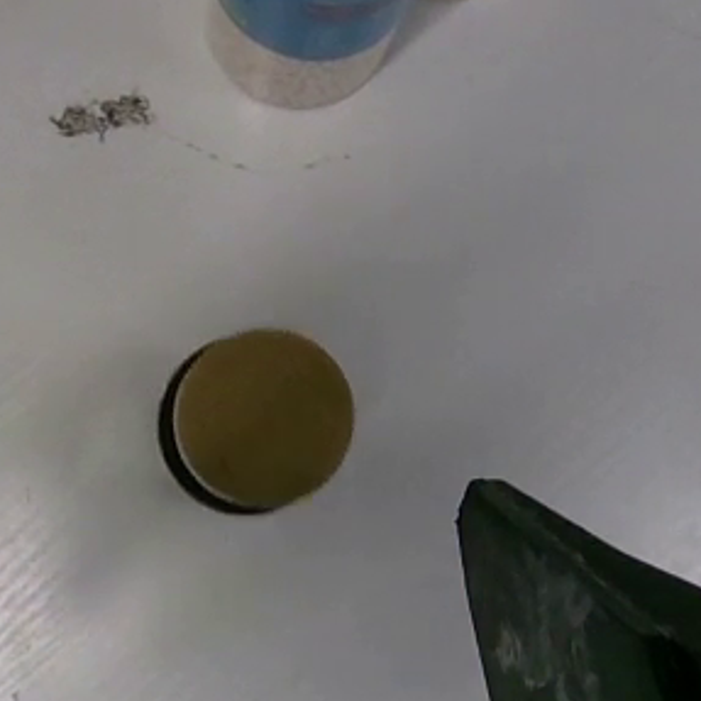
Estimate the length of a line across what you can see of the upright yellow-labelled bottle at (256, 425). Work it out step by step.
True span ≈ 2.8 cm
Endpoints: (256, 330), (256, 514)
Span in pixels = 514 - 330 = 184 px
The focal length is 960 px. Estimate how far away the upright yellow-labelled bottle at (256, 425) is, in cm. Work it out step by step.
Distance = focal length * true span / span in pixels = 960 * 2.8 / 184 = 14.6 cm
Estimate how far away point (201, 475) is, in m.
0.147
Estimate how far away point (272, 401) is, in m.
0.148
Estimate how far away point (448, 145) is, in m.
0.309
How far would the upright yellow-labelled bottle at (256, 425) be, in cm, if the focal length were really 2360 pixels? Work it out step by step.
Distance = focal length * true span / span in pixels = 2360 * 2.8 / 184 = 35.9 cm
